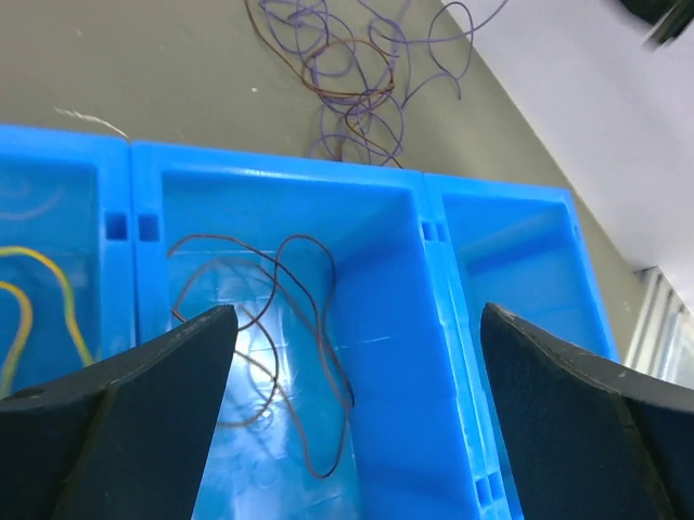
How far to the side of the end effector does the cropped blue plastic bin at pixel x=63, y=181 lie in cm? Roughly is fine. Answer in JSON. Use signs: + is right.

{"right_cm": -11}

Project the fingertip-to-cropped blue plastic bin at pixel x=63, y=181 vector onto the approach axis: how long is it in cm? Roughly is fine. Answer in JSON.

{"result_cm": 5}

